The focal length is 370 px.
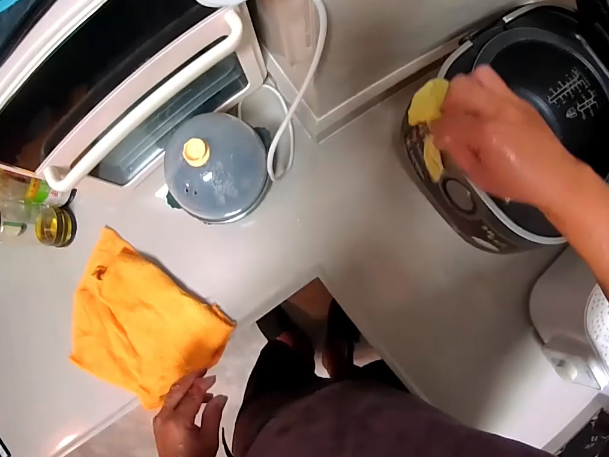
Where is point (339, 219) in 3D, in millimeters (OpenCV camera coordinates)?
(54, -15, 570)

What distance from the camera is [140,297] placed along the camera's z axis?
54.3 centimetres

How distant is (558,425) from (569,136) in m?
0.59

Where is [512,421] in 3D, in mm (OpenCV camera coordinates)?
(357, 362, 527)

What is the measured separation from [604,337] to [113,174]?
74.9 centimetres

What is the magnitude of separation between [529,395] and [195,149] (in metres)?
0.65

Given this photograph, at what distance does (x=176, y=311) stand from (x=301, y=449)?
0.31 m

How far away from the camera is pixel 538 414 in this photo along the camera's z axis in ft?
1.70

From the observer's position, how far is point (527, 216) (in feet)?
1.13

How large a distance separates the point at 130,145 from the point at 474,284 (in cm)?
57.1

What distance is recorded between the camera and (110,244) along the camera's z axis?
563 millimetres

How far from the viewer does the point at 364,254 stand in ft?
1.86

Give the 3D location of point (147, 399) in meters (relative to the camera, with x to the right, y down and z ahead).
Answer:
(-0.281, 0.287, 0.543)

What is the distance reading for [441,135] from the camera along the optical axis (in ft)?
1.10

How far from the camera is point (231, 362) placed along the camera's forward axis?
1.36 meters

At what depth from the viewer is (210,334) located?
0.53 metres

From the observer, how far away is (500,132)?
0.865 ft

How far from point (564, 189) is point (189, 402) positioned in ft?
1.55
